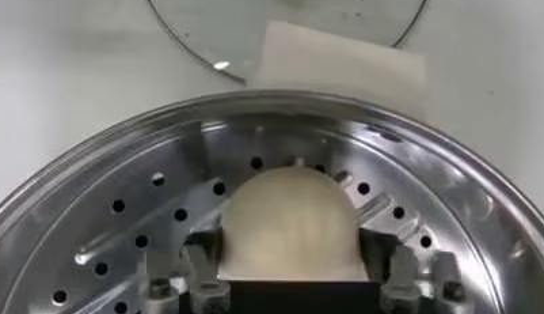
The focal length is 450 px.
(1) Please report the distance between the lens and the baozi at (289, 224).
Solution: About 21.8 cm
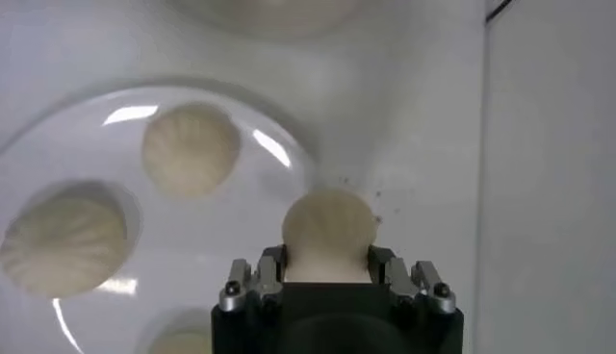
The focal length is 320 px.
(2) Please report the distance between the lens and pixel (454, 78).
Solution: About 37.7 cm
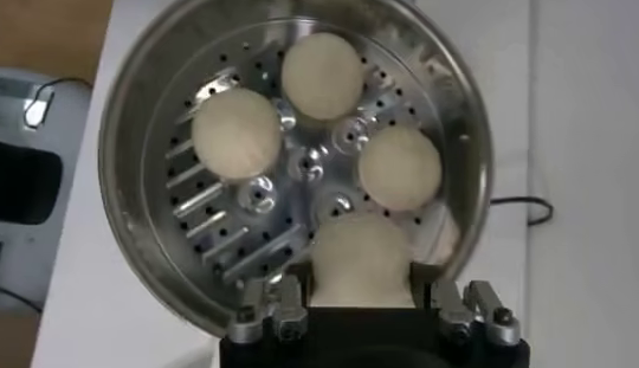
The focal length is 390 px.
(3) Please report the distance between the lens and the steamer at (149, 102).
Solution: About 32.9 cm
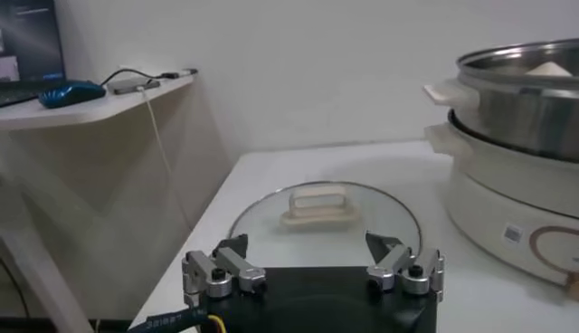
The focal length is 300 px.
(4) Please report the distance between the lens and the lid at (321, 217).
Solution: About 42.7 cm
